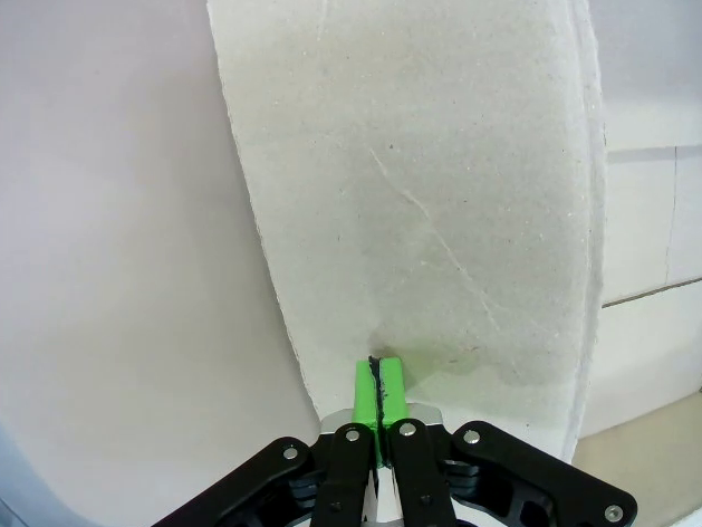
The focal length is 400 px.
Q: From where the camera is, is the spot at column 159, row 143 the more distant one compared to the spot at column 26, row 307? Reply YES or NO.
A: NO.
